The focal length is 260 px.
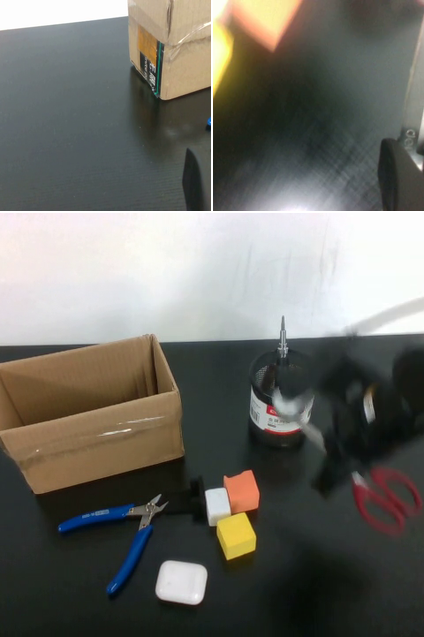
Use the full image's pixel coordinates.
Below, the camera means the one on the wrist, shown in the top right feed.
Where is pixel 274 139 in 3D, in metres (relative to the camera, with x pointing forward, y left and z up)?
(0.203, 0.034, -0.026)

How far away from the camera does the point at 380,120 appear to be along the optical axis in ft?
0.749

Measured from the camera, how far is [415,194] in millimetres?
75

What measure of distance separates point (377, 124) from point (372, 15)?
0.089 m

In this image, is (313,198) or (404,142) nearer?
(404,142)

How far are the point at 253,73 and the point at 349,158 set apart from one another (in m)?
0.104

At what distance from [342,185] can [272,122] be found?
0.081 meters

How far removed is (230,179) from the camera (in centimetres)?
19.6

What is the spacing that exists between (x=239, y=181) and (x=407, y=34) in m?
0.181

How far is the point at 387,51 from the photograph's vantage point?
0.228m

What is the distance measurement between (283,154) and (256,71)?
0.221 ft

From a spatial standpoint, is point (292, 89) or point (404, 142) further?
point (292, 89)

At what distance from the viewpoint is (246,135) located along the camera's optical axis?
197 millimetres

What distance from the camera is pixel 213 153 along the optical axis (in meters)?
0.191

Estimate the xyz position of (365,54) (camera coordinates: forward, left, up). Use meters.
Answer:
(0.219, -0.038, 0.042)

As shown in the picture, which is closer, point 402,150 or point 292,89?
point 402,150

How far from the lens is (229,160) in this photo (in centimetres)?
19.5

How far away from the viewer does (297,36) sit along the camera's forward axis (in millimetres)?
198

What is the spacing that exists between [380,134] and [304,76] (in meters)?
0.083

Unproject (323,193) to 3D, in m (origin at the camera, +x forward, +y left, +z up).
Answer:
(0.217, -0.004, -0.072)

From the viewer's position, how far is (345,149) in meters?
0.220
